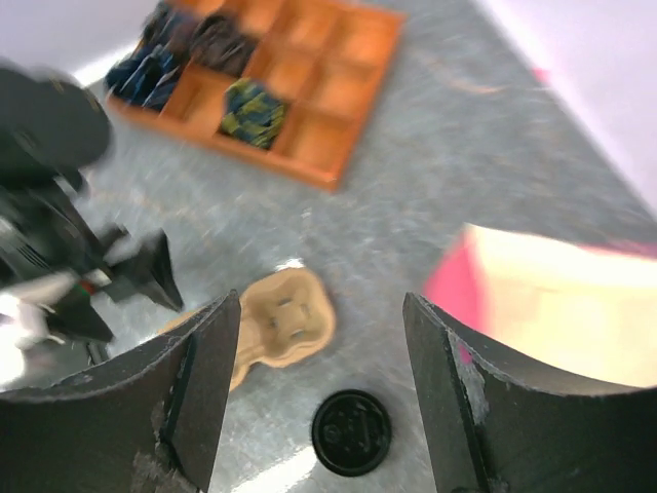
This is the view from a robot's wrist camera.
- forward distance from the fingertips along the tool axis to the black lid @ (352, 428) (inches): 2.3
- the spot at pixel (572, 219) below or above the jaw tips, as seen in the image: above
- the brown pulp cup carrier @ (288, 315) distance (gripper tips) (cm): 37.3
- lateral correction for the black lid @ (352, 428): right
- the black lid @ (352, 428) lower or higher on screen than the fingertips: lower
